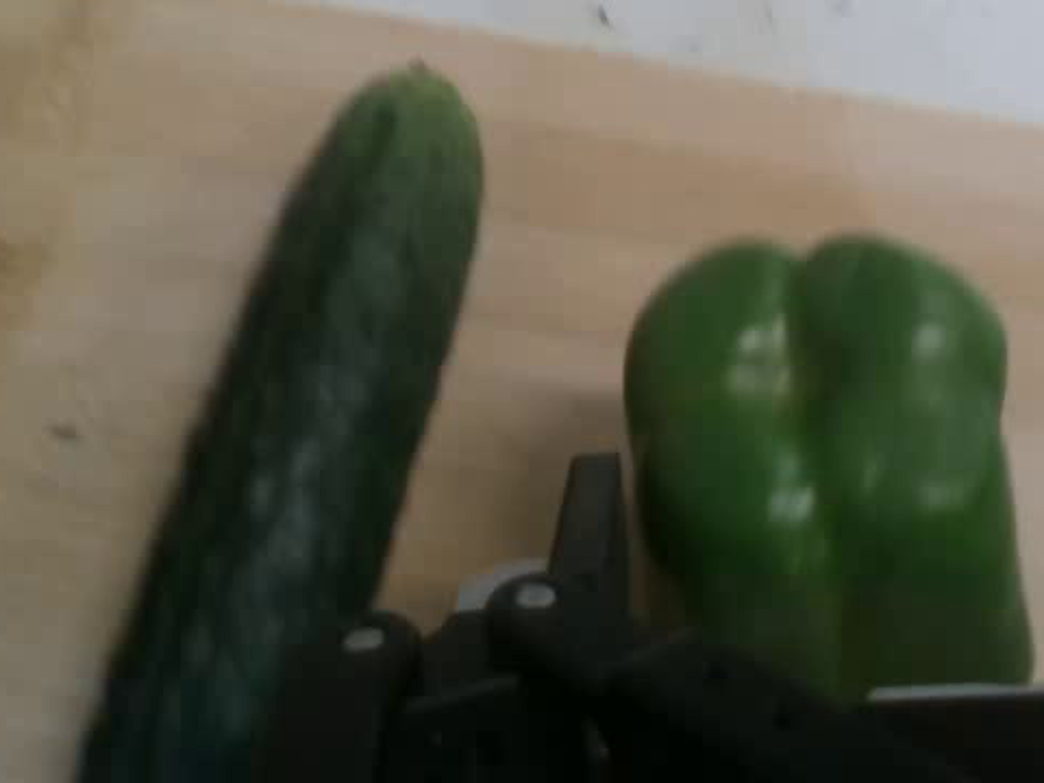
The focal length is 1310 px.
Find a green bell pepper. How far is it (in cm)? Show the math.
Location: (831, 436)
Edge pixels: (636, 484), (1002, 452)
Apparent size = √((1002 − 636)² + (484 − 452)²) = 367 px
True size ≈ 5.4 cm
Distance from the camera = focal length × true size ÷ apparent size = 1310 × 5.4 ÷ 367 = 19.3 cm
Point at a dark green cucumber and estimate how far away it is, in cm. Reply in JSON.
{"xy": [309, 436], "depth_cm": 18.5}
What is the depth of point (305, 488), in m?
0.18
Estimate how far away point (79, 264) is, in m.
0.27
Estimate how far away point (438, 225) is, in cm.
21.2
